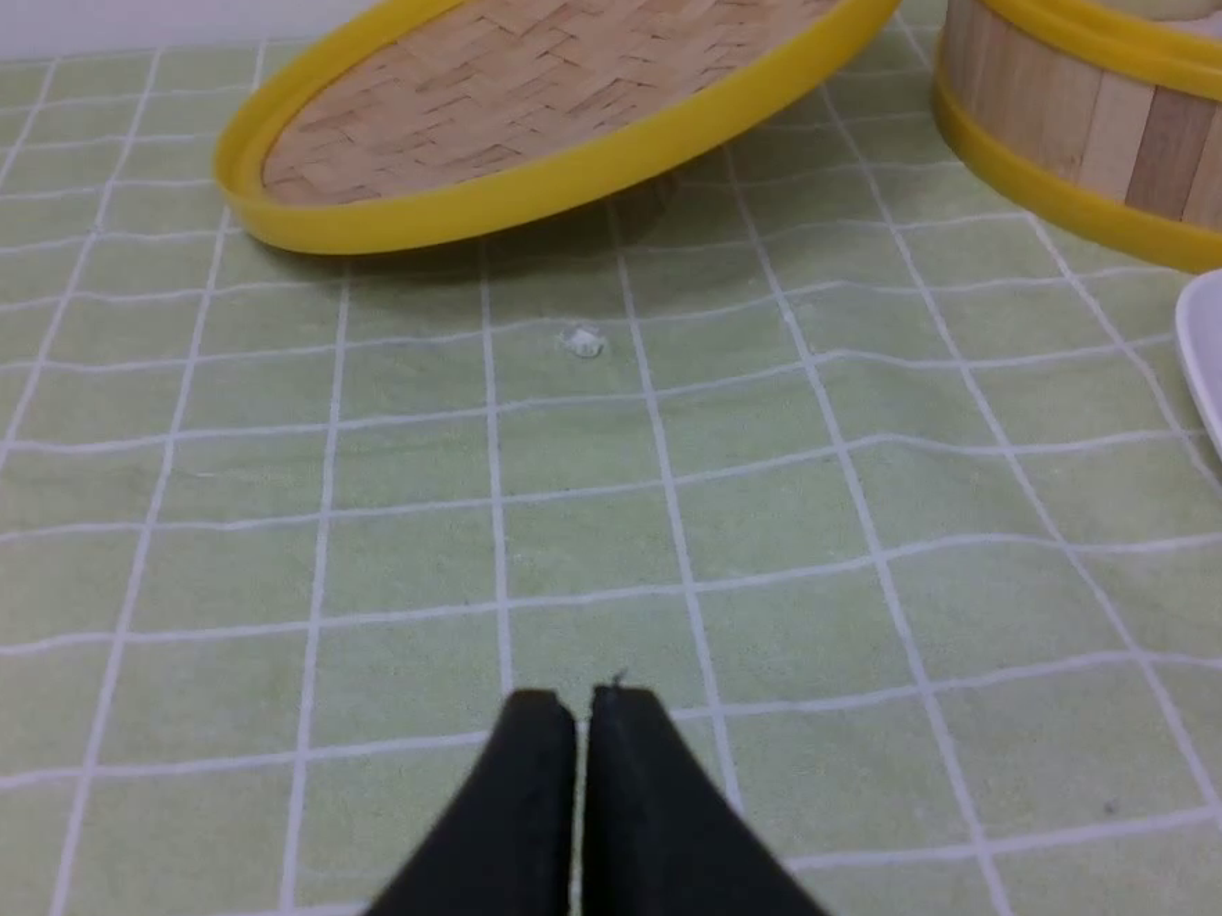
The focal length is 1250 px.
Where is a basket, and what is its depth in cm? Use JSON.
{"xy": [1217, 154], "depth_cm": 38.2}
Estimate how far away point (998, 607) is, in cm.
30.3
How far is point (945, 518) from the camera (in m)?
0.326
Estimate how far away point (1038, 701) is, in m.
0.283
